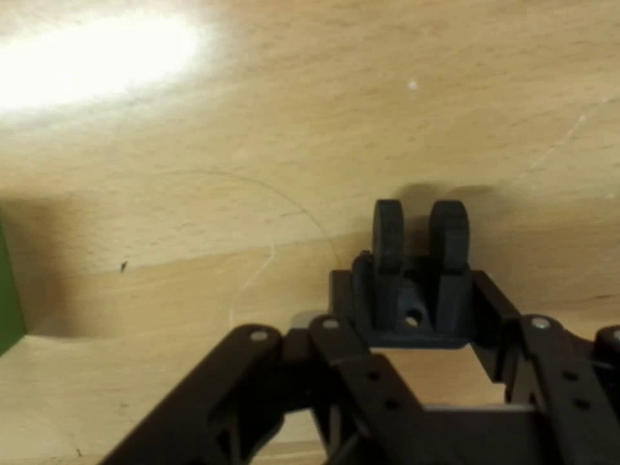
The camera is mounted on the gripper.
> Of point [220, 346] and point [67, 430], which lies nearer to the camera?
Point [220, 346].
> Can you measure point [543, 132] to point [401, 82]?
4.7 cm.
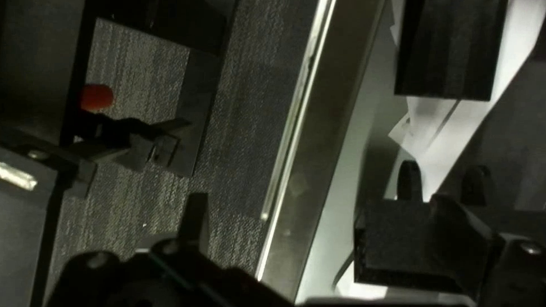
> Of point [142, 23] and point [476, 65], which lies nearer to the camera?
Point [476, 65].
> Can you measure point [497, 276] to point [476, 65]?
10.4 cm.
